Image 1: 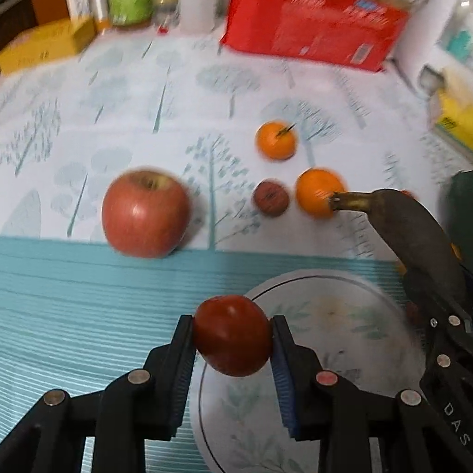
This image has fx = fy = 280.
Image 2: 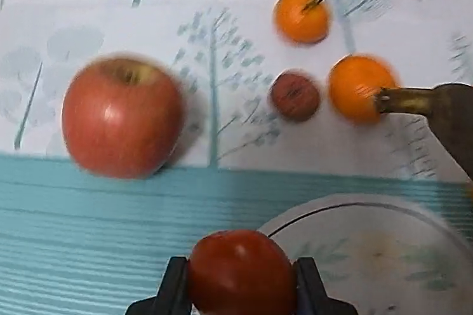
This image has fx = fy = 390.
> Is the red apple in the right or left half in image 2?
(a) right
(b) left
(b) left
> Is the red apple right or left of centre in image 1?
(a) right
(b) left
(b) left
